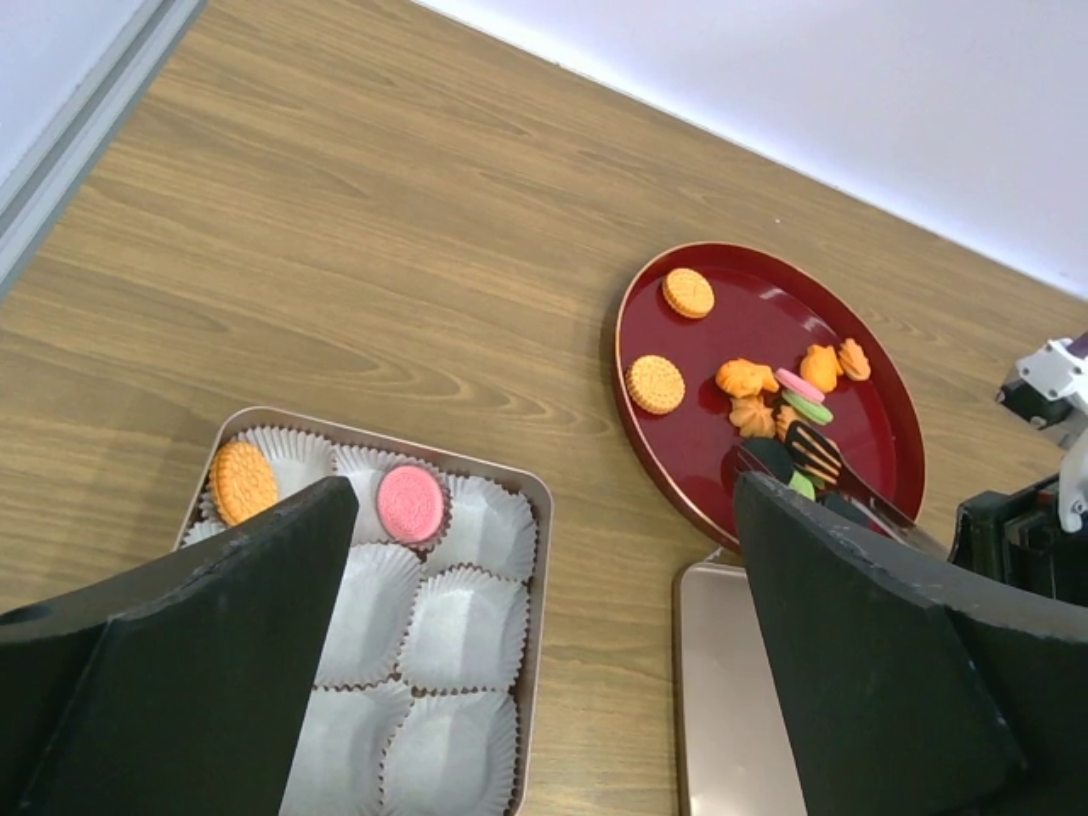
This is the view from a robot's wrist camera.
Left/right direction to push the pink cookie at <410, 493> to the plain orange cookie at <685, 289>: right.
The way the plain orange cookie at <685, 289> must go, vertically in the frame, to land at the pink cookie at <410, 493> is down.
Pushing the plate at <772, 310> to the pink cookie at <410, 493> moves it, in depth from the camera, closer
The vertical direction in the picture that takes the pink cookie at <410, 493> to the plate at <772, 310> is up.
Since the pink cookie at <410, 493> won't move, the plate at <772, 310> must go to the left in the image to meet it.
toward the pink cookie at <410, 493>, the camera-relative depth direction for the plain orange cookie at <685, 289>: closer
